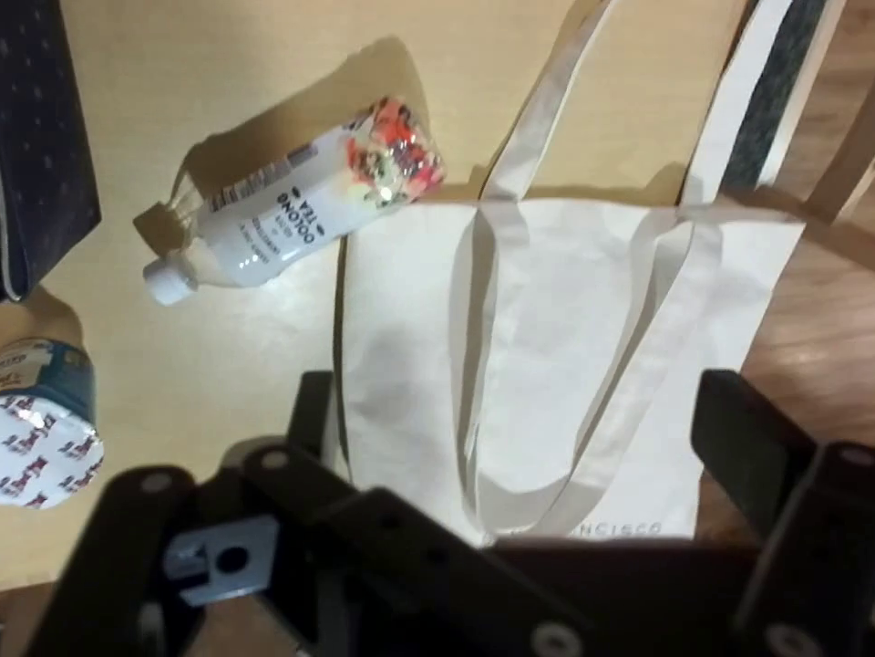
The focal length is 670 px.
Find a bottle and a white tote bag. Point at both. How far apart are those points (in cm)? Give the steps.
Bottle: at (368, 167), depth ~ 41.5 cm
White tote bag: at (542, 313), depth ~ 55.9 cm
Offset in the image plane ~ 16.5 cm
Depth offset = 55.9 - 41.5 = 14.4 cm
Distance = sqrt(offset in the image plane**2 + depth offset**2) = sqrt(16.5**2 + 14.4**2) = 21.9 cm
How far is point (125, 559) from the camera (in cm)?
9.0
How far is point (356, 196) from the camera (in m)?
0.420
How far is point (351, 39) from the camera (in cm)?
42.6
